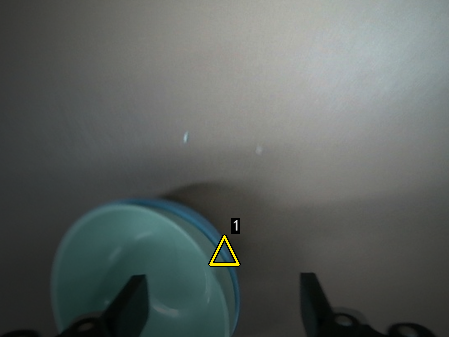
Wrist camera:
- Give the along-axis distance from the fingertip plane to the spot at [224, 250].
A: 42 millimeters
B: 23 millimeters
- A
